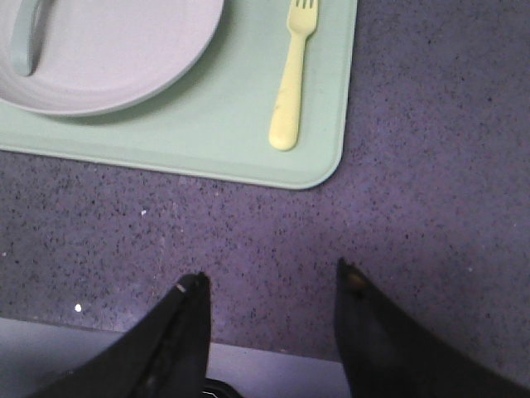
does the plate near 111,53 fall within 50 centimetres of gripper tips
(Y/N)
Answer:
Y.
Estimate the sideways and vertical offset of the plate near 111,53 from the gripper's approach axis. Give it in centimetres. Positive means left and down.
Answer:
(+13.3, -5.6)
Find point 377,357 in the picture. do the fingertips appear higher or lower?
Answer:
Higher.
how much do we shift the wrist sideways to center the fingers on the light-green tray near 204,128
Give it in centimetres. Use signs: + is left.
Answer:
+5.1
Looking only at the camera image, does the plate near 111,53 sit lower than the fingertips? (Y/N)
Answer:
N.
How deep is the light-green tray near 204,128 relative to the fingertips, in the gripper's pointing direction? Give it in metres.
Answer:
0.224
